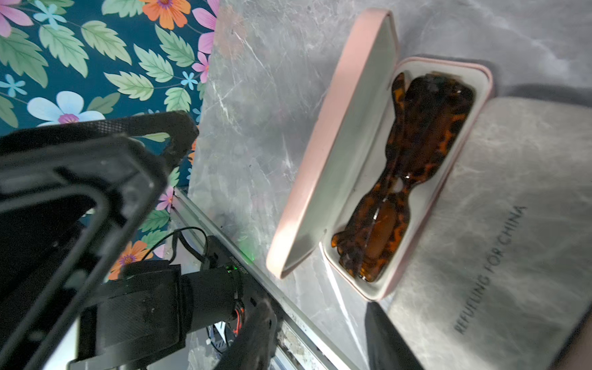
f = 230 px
Measured from the camera, the sunglasses located at (415, 170) is 150 millimeters away.
As the crow flies, the point at (350, 19) to the sunglasses located at (415, 170) is 154 millimeters.
Comparing how far the point at (474, 264) and the point at (421, 50) are from the camera, the nearer is the point at (474, 264).
